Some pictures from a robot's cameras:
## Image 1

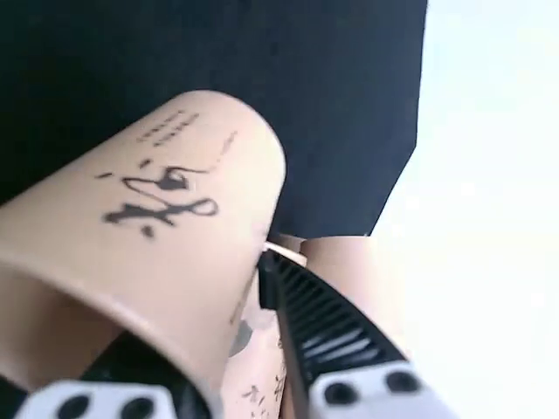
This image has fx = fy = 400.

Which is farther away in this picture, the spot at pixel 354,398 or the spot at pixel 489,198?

spot at pixel 489,198

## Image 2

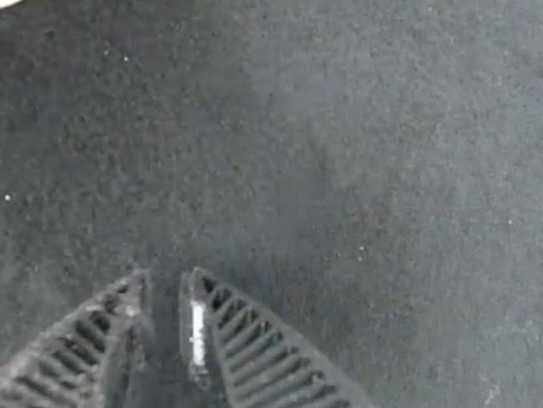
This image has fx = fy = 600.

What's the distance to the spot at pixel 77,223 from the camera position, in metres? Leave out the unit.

0.144

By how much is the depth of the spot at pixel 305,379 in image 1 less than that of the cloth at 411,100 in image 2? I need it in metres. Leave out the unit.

0.112

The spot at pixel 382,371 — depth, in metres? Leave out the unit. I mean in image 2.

0.177

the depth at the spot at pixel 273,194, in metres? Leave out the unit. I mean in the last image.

0.170

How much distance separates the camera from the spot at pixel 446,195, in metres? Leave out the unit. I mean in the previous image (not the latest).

0.612

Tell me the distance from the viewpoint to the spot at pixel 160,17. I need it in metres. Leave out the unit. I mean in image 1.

0.142

